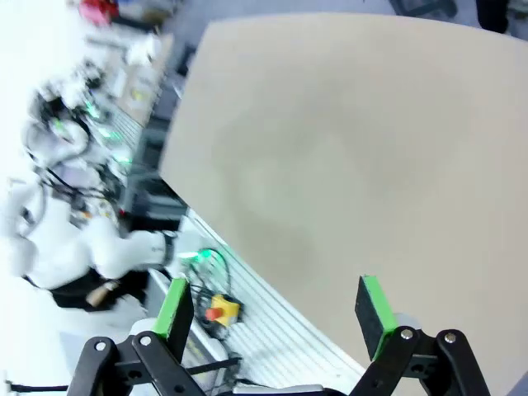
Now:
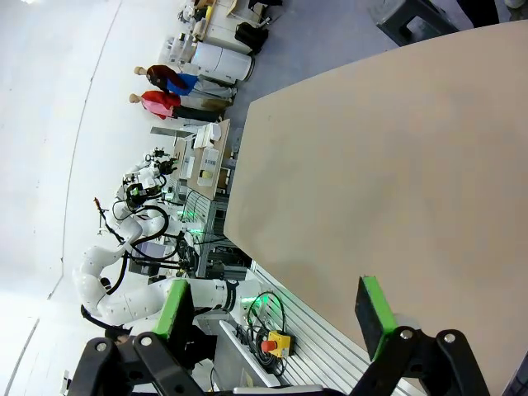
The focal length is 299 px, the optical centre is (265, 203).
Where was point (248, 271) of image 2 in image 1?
[185, 219]
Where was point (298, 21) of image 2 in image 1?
out of view
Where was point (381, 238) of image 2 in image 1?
[384, 242]
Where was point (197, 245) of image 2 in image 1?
[124, 176]
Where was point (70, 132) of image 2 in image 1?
out of view
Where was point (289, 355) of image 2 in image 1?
[236, 322]
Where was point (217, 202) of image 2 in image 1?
[150, 130]
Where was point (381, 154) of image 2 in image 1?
[399, 141]
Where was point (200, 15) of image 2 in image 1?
out of view
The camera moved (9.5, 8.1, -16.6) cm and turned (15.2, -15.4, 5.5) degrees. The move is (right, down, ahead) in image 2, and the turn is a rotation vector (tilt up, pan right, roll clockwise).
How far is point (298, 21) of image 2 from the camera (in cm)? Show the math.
In image 1: out of view, so can't triangulate
Depth ≈ 312.8 cm
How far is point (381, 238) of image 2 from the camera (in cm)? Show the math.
In image 1: (384, 242)
Lens distortion: too large to triangulate
Depth ≈ 51.9 cm
